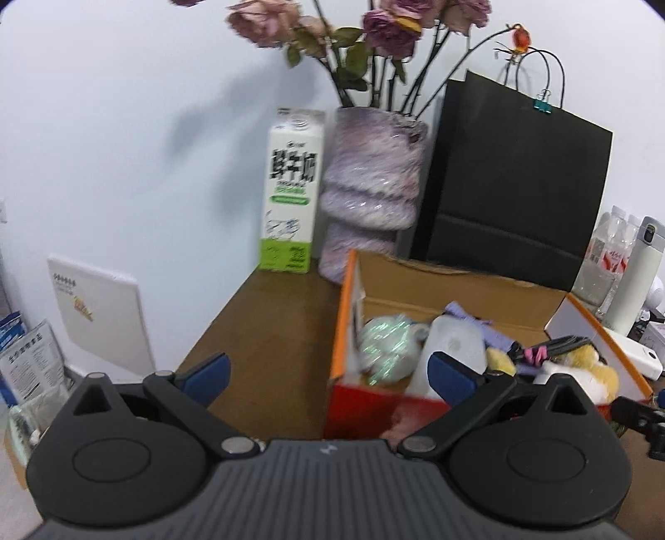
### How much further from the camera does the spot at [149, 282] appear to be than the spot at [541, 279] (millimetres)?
255 mm

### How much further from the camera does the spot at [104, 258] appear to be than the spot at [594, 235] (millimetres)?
197 mm

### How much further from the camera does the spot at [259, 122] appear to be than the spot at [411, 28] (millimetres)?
253 mm

